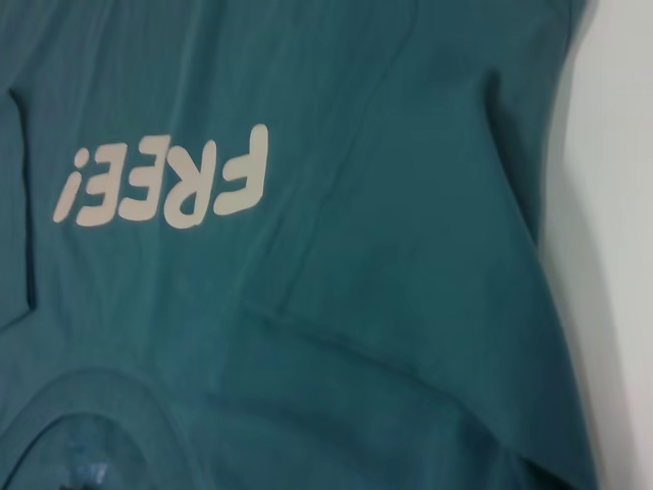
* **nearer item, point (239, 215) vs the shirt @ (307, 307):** the shirt @ (307, 307)
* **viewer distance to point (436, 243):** 10 inches
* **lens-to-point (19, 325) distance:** 16 inches
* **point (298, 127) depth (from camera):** 12 inches
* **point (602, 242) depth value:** 9 inches
